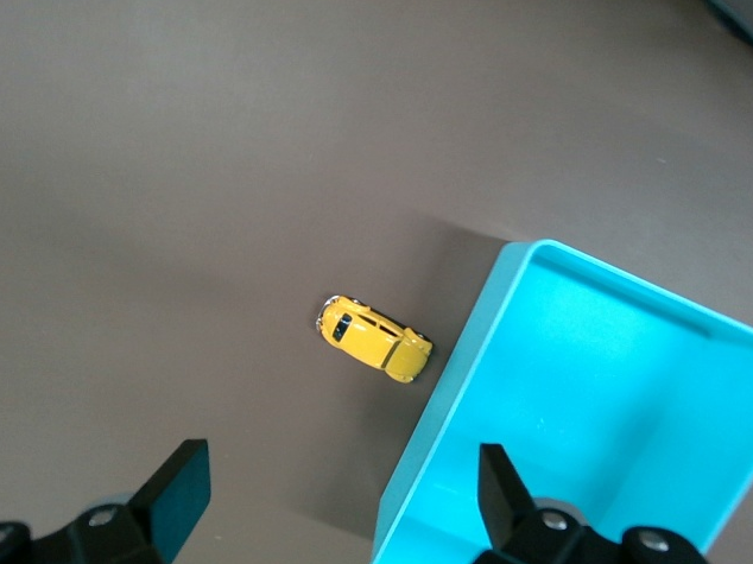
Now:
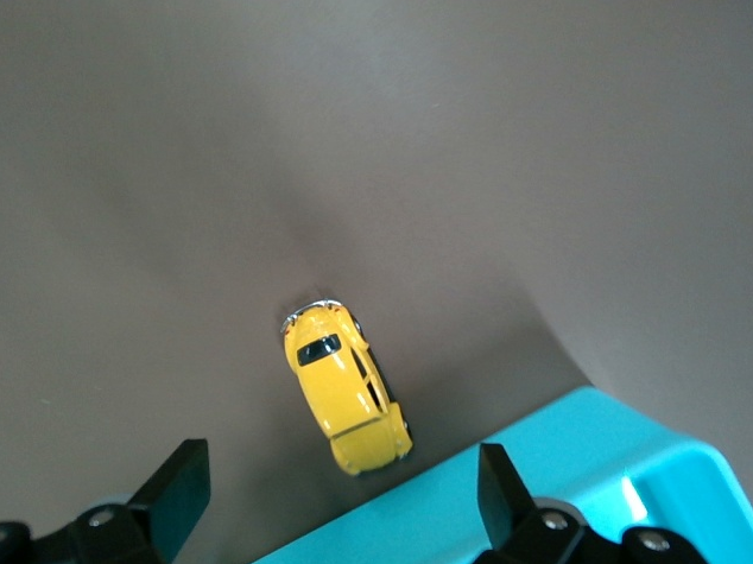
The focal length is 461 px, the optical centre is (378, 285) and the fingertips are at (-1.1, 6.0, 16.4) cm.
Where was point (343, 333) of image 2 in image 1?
[349, 309]
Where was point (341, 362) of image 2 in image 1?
[359, 326]
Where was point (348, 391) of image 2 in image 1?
[373, 337]
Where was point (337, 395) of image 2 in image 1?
[370, 345]
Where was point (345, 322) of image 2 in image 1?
[346, 303]
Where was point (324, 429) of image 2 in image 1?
[377, 367]
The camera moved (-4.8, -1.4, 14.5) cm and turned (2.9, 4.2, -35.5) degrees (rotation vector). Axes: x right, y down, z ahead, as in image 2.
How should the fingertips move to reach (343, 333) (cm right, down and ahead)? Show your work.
Same point in image 1: (349, 309)
Lens distortion: small
With the camera's turn undone = (349, 309) rotated by (-2.9, -4.2, 35.5) degrees = (301, 300)
Disparity in x = 301 − 343 = -42 px
Pixels from centre = 301 − 378 = -77 px
Depth = (focal length × move right − pixels from centre × move ahead) ÷ disparity = (461 × (-4.8) − (-77) × 14.5) ÷ (-42) = (-2212.8 − (-1116.5)) ÷ (-42) = -1096.3 ÷ (-42) = 26.1 cm
Right of the camera = (x − centre x) × depth ÷ focal length = (343 − 378) × 26.1 ÷ 461 = -2.0 cm
Down from the camera = (y − centre y) × depth ÷ focal length = (333 − 285) × 26.1 ÷ 461 = 2.7 cm
From the fingertips = (right, down, depth) − fingertips = (-2.0, 2.7, 26.1) − (-1.1, 6.0, 16.4) = (-0.9, -3.3, 9.7) cm
Is that point where the fingertips would close? no
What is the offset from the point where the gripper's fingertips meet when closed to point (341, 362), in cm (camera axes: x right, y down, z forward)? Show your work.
Same point in image 1: (359, 326)
Lens distortion: small
With the camera's turn undone = (359, 326) rotated by (-2.9, -4.2, 35.5) degrees = (299, 319)
Disparity in y = 319 − 362 = -43 px
Pixels from centre = 319 − 285 = 34 px
Depth = (focal length × move down − pixels from centre × move ahead) ÷ disparity = (461 × (-1.4) − 34 × 14.5) ÷ (-43) = (-645.4 − 493) ÷ (-43) = -1138.4 ÷ (-43) = 26.5 cm
Right of the camera = (x − centre x) × depth ÷ focal length = (341 − 378) × 26.5 ÷ 461 = -2.1 cm
Down from the camera = (y − centre y) × depth ÷ focal length = (362 − 285) × 26.5 ÷ 461 = 4.4 cm
From the fingertips = (right, down, depth) − fingertips = (-2.1, 4.4, 26.5) − (-1.1, 6.0, 16.4) = (-1.0, -1.6, 10.1) cm
Is that point where the fingertips would close? no
